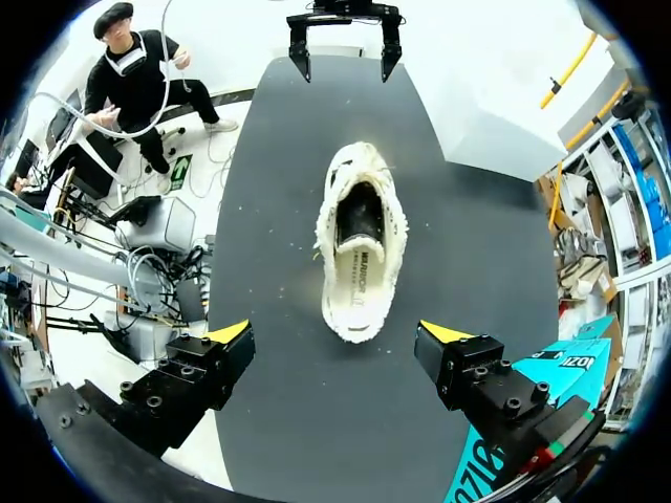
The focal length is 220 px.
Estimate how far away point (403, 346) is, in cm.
26.8
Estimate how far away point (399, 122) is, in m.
0.375
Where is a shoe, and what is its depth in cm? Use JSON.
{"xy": [362, 222], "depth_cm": 23.3}
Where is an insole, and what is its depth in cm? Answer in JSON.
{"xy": [354, 299], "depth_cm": 25.5}
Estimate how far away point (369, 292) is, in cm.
25.7
